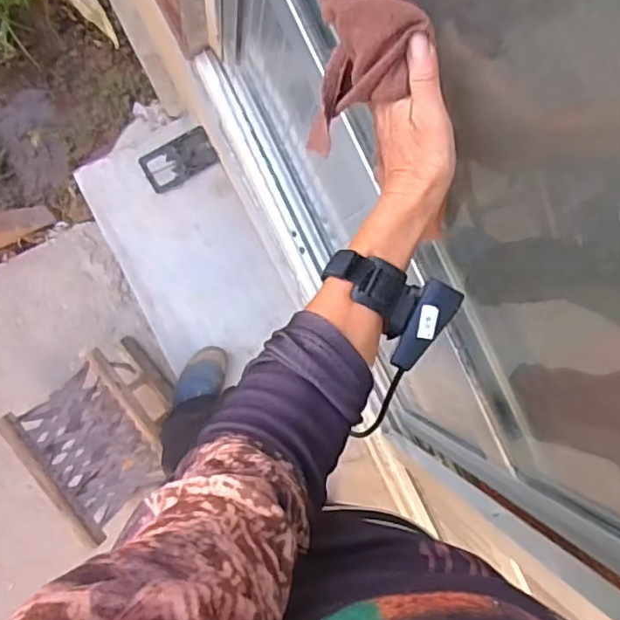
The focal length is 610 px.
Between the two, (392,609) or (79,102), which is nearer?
(392,609)

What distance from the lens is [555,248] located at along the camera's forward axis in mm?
1297

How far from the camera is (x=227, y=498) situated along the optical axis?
0.287m

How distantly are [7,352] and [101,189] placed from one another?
492mm

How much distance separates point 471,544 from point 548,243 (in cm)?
64.5

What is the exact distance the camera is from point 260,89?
1.122 meters

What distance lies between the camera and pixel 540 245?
4.310ft

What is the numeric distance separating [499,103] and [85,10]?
3.819 feet

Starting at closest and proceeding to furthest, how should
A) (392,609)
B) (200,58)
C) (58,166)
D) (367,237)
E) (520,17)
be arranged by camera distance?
1. (392,609)
2. (367,237)
3. (200,58)
4. (58,166)
5. (520,17)

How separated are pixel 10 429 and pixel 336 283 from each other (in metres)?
0.976

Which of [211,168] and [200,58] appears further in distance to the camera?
[211,168]

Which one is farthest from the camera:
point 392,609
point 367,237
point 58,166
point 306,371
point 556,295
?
point 58,166

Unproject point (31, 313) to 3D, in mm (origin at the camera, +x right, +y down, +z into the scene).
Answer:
(-666, 7, 1416)

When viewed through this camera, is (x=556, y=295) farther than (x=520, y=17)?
No

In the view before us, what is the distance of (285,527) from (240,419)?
92 millimetres

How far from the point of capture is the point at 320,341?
1.300 ft

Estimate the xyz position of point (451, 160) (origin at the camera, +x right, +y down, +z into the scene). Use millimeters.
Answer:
(99, -105, 434)

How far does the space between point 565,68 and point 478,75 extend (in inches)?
9.22

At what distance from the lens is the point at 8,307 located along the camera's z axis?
56.43 inches

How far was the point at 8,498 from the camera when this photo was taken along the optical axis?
142.0cm

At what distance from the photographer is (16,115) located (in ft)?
4.691

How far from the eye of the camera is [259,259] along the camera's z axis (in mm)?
1351

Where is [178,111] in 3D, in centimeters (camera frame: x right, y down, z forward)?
(-30.6, -46.2, 140.8)
